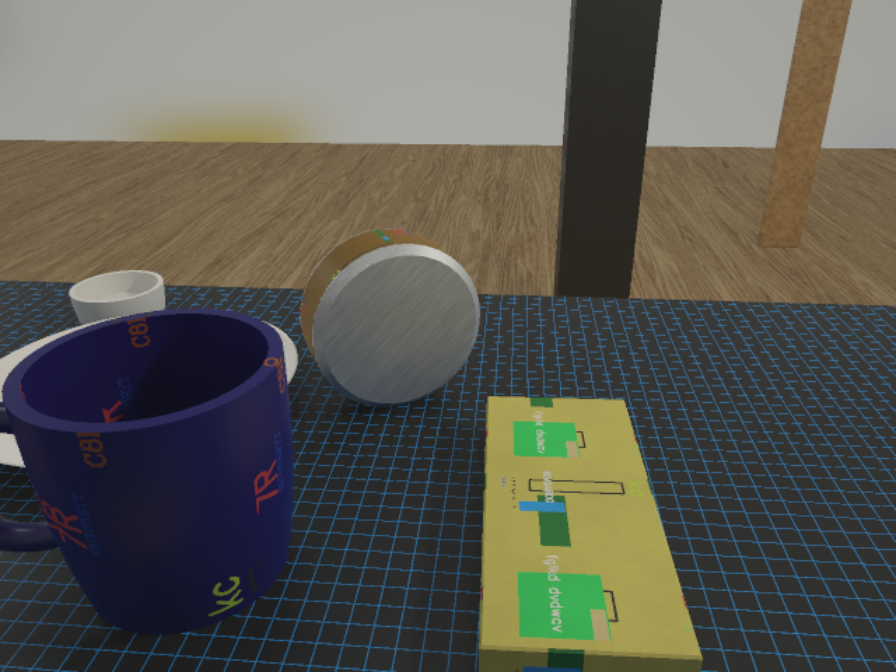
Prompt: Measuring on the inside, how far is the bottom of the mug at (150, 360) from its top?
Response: 8 cm.

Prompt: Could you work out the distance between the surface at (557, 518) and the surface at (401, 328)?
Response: 12 cm.

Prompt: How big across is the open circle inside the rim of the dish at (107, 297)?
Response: 5 cm.

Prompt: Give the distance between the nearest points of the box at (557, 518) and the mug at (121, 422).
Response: 7 cm.

